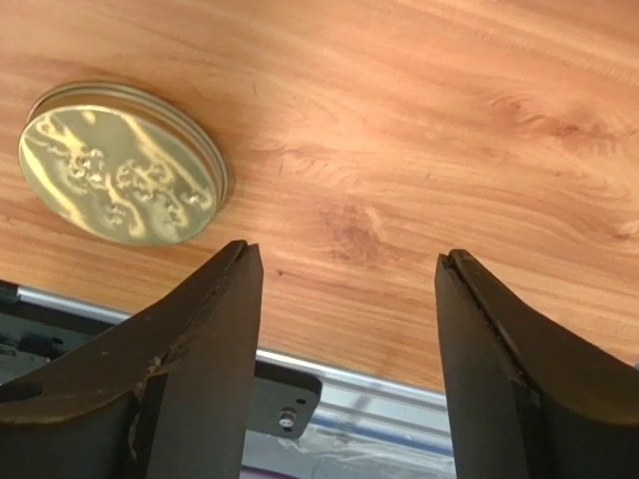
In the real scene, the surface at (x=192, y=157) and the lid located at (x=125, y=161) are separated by 29 millimeters, point to point.
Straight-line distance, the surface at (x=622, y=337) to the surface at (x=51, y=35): 288 millimeters.
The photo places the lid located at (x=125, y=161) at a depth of 285 millimeters.
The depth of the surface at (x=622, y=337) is 345 millimeters.
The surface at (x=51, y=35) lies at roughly 256 millimeters from the camera.
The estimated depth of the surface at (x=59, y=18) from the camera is 250 millimeters.
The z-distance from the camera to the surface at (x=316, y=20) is 234 millimeters.
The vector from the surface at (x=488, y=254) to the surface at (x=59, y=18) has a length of 197 millimeters.
